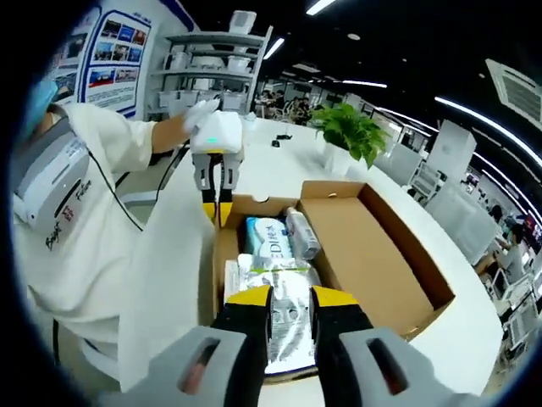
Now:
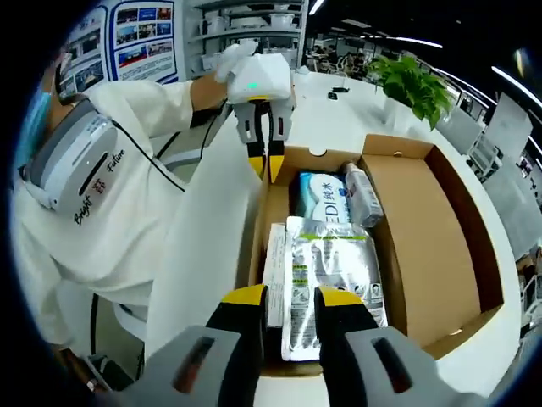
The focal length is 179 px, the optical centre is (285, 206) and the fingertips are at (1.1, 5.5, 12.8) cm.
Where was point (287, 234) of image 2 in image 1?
[240, 269]
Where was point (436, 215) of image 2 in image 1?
[371, 243]
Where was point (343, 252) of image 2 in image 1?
[289, 281]
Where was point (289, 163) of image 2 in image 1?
[236, 209]
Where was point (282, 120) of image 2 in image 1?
[231, 171]
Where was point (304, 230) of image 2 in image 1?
[254, 265]
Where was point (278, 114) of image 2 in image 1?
[228, 165]
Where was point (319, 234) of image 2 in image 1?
[267, 268]
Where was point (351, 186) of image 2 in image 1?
[291, 226]
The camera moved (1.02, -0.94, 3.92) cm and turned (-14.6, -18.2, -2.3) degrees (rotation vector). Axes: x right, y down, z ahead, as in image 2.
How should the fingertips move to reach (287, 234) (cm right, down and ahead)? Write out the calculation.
Same point in image 1: (240, 269)
Lens distortion: too large to triangulate
Estimated depth ≈ 19.9 cm
Right of the camera = (x − centre x) × depth / focal length = (287 − 285) × 19.9 / 179 = 0.2 cm
Down from the camera = (y − centre y) × depth / focal length = (234 − 206) × 19.9 / 179 = 3.1 cm
From the fingertips = (right, down, depth) − fingertips = (0.2, 3.1, 19.9) − (1.1, 5.5, 12.8) = (-0.9, -2.4, 7.1) cm
Is that point where the fingertips would close? no
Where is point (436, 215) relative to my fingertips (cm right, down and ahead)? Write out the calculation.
Same point in image 1: (371, 243)
Lens distortion: too large to triangulate
Estimated depth ≈ 19.0 cm
Right of the camera ≈ 21.9 cm
Down from the camera ≈ 1.4 cm
From the fingertips = (right, down, depth) − fingertips = (21.9, 1.4, 19.0) − (1.1, 5.5, 12.8) = (20.8, -4.1, 6.2) cm
Is that point where the fingertips would close? no
